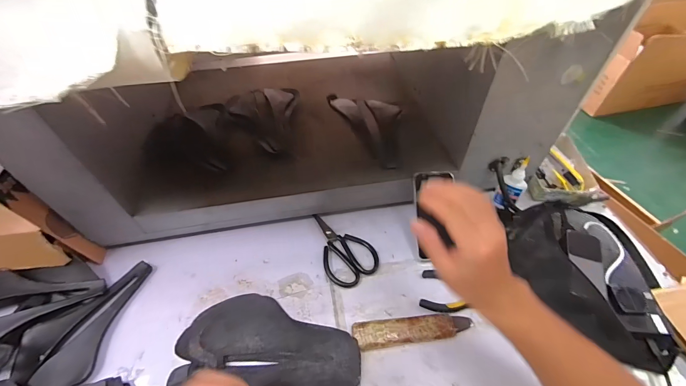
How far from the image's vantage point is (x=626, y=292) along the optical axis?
0.492 metres

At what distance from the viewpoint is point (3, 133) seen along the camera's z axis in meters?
0.394

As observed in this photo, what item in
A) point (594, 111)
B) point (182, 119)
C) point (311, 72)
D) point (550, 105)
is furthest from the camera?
point (594, 111)

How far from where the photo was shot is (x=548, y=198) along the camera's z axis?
0.643 m

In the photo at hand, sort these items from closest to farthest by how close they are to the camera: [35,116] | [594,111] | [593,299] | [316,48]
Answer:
[316,48] → [35,116] → [593,299] → [594,111]

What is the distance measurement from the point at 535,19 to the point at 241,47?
30.0 cm

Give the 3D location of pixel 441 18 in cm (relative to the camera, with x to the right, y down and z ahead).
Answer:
(10.5, -18.7, 33.6)

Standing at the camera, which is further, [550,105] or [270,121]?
[270,121]

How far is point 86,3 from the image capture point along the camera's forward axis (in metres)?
0.326

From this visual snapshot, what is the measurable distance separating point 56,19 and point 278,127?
39.9 centimetres

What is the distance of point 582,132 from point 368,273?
2031 mm

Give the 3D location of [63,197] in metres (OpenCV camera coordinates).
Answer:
(-0.446, 0.007, 0.503)

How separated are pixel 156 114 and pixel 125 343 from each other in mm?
471

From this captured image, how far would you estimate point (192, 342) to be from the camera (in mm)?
498

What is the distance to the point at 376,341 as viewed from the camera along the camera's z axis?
1.606ft

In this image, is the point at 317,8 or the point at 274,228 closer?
the point at 317,8

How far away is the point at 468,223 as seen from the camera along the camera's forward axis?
0.331 metres

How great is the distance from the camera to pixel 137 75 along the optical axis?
0.291 m

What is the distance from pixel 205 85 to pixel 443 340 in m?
0.733

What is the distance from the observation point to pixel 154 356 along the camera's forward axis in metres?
0.496

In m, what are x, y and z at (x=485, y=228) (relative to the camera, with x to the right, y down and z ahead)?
(0.150, 0.037, 0.334)

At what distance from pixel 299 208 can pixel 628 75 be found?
2294 millimetres

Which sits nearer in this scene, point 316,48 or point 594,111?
point 316,48
